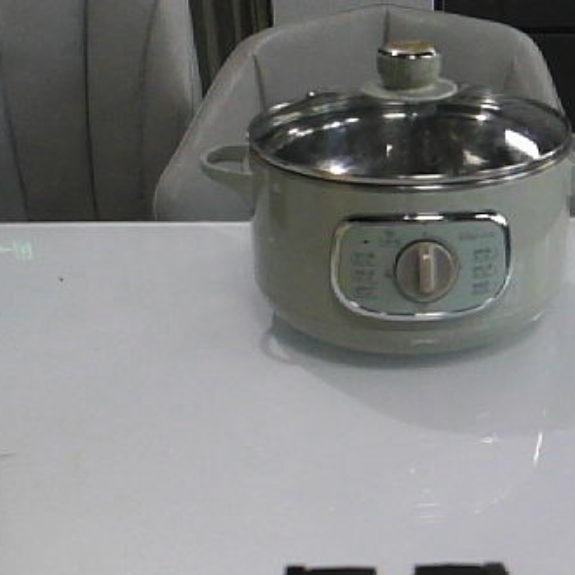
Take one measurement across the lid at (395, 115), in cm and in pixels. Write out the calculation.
Real size ≈ 23.0 cm
Endpoints: (260, 115), (563, 115)
Size in the image = 563 - 260 = 303 px
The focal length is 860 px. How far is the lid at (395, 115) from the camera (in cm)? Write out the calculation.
Distance = focal length * real size / size in the image = 860 * 23.0 / 303 = 65.3 cm
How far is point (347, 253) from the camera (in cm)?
56.5
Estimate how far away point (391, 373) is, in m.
0.620
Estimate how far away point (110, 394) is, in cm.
59.8
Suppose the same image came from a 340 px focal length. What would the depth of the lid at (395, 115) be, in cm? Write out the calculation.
Distance = focal length * real size / size in the image = 340 * 23.0 / 303 = 25.8 cm
